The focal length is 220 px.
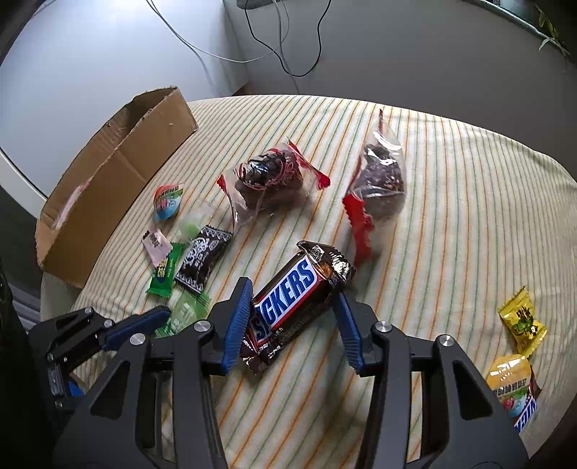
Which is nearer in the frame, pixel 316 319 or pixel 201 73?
pixel 316 319

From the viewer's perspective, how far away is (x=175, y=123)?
21.0 cm

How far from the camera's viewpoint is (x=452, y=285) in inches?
4.17

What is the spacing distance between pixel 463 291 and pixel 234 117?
273 mm

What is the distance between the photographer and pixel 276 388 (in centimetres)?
9.9

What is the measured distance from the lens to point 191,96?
16.98 inches

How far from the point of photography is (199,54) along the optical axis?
38.6cm

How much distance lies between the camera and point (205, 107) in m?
0.270

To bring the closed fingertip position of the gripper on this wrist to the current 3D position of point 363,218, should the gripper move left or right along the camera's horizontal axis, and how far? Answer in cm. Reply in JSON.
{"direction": "right", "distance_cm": 3.4}

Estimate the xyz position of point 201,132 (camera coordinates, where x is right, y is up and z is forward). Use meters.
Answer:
(-0.107, 0.116, 0.237)

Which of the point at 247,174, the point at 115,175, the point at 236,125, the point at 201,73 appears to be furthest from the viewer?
the point at 201,73

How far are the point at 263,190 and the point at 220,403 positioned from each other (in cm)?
13.6

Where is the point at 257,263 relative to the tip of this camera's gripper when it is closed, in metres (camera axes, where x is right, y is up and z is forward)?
(-0.022, 0.014, 0.012)

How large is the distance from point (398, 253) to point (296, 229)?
6.8 centimetres

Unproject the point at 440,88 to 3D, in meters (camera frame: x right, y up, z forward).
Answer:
(0.353, 0.330, 0.355)

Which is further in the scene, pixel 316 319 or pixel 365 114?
pixel 365 114

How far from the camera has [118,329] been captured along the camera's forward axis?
0.094 meters

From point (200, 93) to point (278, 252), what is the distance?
1.701 ft

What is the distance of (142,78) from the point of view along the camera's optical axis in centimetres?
29.6

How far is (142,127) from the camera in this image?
0.565 ft

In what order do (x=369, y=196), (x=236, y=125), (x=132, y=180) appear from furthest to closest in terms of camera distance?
(x=236, y=125)
(x=132, y=180)
(x=369, y=196)

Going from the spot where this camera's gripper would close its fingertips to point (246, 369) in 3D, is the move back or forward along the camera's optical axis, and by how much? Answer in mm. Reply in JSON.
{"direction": "back", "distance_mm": 22}

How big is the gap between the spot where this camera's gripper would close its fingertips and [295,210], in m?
0.056

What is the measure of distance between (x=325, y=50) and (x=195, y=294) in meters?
0.574

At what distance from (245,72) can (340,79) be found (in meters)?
0.291

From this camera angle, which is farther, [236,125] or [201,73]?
[201,73]

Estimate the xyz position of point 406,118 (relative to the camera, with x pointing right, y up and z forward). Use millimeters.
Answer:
(117, 111, 181)
